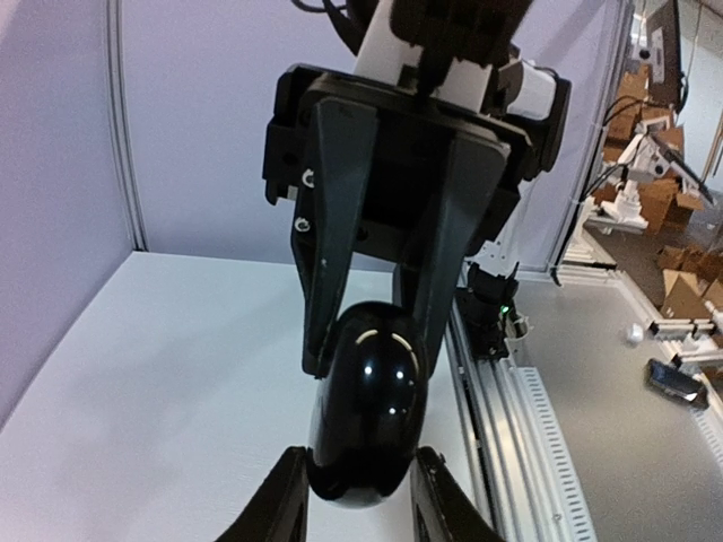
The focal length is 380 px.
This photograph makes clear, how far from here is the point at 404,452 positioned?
0.067 metres

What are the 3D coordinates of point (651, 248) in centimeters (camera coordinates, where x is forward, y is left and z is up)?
(298.6, -284.4, 16.2)

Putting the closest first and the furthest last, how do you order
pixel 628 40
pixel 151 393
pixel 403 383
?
pixel 403 383
pixel 151 393
pixel 628 40

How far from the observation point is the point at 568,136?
71.0 centimetres

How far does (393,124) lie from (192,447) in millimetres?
490

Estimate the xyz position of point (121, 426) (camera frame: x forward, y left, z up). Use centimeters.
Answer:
(44.5, 33.8, -22.9)

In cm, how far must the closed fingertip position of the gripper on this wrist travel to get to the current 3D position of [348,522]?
38.6

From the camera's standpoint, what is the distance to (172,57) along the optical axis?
0.635 m

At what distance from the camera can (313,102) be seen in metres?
0.128

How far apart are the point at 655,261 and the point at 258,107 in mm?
3591

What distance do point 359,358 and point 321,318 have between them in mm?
22

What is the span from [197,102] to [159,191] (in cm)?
23.5

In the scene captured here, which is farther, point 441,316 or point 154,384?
point 154,384

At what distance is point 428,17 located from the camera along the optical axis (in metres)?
0.089

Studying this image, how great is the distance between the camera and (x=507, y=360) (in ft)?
2.068

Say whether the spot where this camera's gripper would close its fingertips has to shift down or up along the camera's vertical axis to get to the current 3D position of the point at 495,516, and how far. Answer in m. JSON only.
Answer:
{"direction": "down", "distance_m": 0.266}

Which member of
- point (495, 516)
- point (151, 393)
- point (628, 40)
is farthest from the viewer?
point (628, 40)

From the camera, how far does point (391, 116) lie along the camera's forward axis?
0.123 metres

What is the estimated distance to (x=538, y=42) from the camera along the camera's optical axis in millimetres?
609

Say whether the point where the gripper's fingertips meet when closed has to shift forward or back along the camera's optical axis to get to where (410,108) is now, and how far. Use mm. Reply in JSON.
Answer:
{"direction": "forward", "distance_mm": 32}

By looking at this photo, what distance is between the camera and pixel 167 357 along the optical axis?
569 mm

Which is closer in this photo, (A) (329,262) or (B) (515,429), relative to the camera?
(A) (329,262)

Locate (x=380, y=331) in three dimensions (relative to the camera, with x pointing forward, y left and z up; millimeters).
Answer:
(75, -4, -13)

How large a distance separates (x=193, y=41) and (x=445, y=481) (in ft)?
2.654

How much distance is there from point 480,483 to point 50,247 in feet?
2.576

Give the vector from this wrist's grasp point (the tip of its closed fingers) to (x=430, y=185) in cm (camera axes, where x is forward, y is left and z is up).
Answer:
(4.7, -2.7, 8.2)

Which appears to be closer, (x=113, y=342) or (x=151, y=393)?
(x=151, y=393)
